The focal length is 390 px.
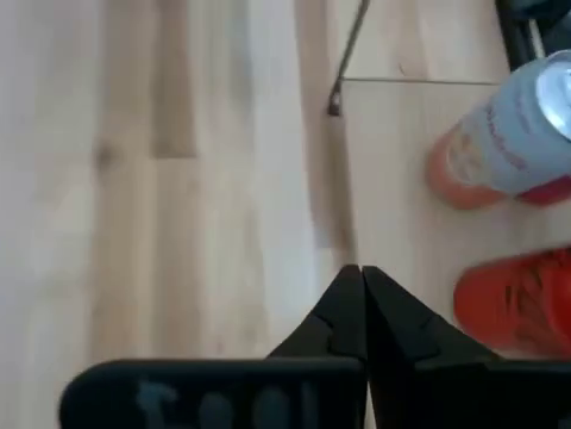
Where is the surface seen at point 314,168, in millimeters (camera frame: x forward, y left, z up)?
(340, -27, 40)

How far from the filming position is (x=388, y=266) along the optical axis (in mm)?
279

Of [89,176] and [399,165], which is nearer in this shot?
[399,165]

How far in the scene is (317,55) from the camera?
0.37 m

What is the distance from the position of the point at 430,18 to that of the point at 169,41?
0.26 metres

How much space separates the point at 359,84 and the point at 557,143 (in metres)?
0.17

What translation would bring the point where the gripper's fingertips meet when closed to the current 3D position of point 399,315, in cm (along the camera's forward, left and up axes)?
(-3.5, 0.0, 0.0)

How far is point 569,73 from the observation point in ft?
0.61

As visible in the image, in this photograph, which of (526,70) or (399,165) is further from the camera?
(399,165)

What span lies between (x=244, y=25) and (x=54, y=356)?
316 mm

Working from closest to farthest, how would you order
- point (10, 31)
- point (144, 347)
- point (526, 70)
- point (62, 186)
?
point (526, 70) < point (144, 347) < point (62, 186) < point (10, 31)

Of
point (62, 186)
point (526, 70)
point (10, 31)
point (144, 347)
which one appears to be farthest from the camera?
point (10, 31)

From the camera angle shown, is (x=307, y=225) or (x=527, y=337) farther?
(x=307, y=225)

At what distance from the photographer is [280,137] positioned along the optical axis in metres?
0.34

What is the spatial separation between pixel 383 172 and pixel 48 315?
27.1 centimetres

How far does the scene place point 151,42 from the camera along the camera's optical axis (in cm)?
35.6

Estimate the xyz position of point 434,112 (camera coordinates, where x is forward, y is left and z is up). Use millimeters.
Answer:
(311, -124, 85)

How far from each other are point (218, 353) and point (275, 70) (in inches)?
9.80

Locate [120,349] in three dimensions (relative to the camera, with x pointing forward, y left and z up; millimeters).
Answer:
(295, 120, -99)

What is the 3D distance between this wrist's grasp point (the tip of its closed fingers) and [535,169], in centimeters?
15.5

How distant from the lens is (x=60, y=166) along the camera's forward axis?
325 mm

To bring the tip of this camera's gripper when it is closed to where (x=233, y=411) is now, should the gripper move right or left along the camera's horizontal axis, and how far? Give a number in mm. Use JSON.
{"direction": "left", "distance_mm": 26}

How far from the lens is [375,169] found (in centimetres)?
29.5

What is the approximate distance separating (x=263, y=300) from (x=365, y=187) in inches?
4.72

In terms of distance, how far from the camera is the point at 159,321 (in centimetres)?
30.2

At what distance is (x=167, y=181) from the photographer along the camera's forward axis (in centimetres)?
32.8

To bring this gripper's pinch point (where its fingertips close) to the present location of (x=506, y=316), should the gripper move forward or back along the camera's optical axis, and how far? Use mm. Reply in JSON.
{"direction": "forward", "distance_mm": 100}
